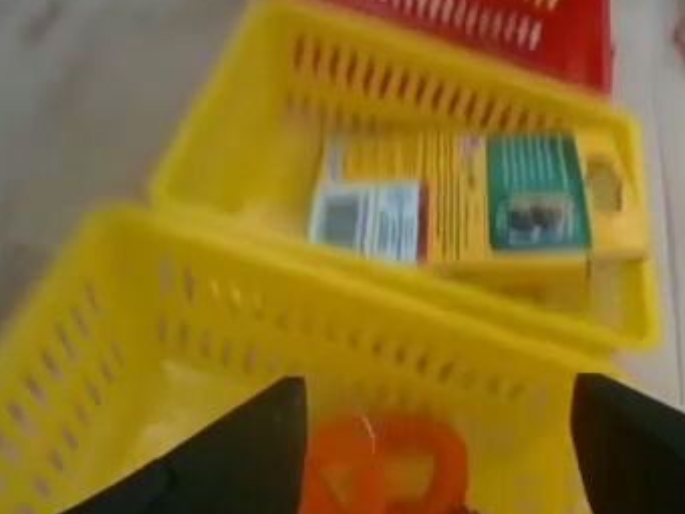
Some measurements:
### Determine the additional camera distance of the point at (579, 73) over the point at (486, 474). In cm, please. A rough figure will do. Return JSON.
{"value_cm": 9}

### How far is the point at (385, 57) located from the point at (629, 426) (cm)? A rough figure will do. Return JSON.
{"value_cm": 20}

### So how far away from us is the point at (355, 325) in this picture (cm)? A rough figure will do. Return JSON.
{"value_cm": 18}

### What depth does the camera see the point at (385, 57) at (cm)? A rough figure will do. Return JSON.
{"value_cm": 25}

